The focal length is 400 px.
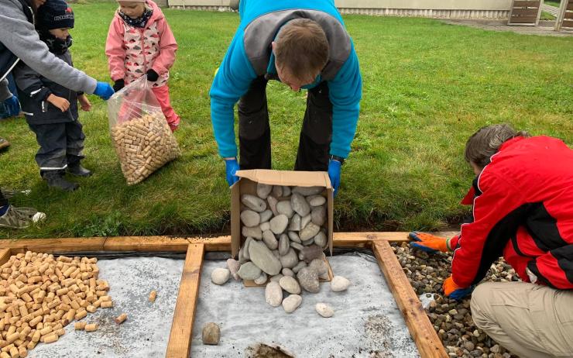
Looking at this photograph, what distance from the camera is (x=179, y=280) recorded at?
2.24 meters

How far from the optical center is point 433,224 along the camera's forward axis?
8.75 ft

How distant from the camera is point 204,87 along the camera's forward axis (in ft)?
17.6

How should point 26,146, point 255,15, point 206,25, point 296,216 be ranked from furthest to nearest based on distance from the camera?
point 206,25 > point 26,146 > point 296,216 > point 255,15

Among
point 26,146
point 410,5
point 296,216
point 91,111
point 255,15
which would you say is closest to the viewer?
point 255,15

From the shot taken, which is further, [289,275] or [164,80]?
[164,80]

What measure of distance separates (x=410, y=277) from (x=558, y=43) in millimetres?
9817

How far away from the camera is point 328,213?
2.05 meters

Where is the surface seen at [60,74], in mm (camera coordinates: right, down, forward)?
(-1378, -633, 2461)

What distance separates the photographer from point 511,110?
4.76 m

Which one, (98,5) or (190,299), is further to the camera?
(98,5)

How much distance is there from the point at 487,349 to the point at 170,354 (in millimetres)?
1428

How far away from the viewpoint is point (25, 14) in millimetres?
2312

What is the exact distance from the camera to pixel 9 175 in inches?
124

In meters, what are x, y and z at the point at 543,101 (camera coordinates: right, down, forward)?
(3.23, -0.98, 5.08)

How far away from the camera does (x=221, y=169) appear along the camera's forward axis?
3.25 metres

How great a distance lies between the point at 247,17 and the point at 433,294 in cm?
169

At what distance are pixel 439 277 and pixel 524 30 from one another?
1264 cm

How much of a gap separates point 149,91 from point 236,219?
147 centimetres

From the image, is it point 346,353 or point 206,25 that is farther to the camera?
point 206,25

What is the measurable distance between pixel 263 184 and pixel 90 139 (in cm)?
237

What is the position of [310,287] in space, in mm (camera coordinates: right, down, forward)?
(126, 576, 2158)

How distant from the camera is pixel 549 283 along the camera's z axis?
1.65m
